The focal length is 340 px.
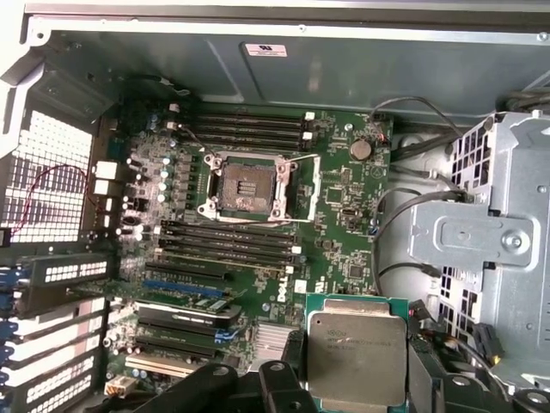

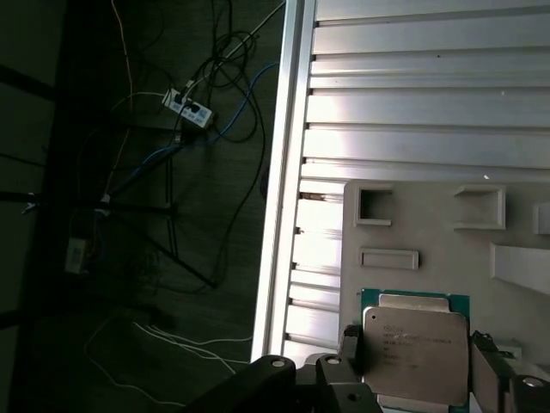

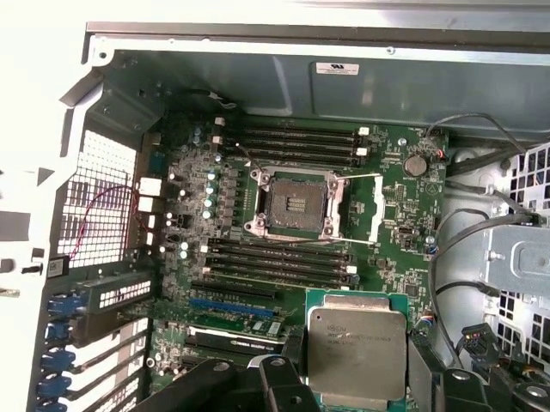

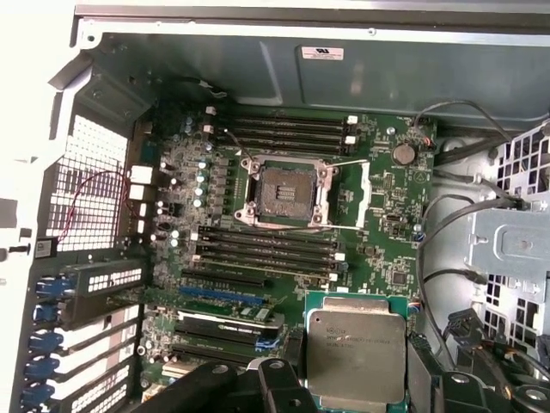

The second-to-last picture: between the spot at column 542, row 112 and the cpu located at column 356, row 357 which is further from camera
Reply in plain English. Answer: Probably the spot at column 542, row 112.
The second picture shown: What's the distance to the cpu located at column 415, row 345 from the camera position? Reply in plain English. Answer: Roughly 149 mm from the viewpoint.
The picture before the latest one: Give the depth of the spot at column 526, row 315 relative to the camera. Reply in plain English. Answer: Roughly 291 mm.
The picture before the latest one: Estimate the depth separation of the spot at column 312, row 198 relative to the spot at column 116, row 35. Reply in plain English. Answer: Depth difference is 124 mm.
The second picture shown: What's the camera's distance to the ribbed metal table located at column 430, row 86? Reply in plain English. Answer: The camera is 341 mm from the ribbed metal table located at column 430, row 86.
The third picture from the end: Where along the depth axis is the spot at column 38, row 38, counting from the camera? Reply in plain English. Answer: Somewhere near 1301 mm.
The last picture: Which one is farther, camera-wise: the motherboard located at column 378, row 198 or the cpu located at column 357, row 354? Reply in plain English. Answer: That would be the motherboard.
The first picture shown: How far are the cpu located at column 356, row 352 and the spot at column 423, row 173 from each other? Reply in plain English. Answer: approx 274 mm
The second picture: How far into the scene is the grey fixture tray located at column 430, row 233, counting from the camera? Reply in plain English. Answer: Around 325 mm.
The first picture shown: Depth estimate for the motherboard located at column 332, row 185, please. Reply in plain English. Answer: Looks like 361 mm.
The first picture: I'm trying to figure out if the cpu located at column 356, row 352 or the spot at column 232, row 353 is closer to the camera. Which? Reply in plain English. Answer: Going with the cpu located at column 356, row 352.
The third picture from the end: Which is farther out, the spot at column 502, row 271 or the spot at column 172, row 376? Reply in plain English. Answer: The spot at column 172, row 376 is further.
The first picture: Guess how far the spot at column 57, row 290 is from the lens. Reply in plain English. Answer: Estimated at 310 mm.
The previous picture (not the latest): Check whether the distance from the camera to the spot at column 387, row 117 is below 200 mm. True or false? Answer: False
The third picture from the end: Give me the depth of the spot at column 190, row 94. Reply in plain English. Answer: Around 1243 mm.
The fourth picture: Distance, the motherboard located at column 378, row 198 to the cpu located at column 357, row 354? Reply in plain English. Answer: Best guess: 234 mm.
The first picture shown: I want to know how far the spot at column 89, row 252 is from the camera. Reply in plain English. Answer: Maybe 367 mm.
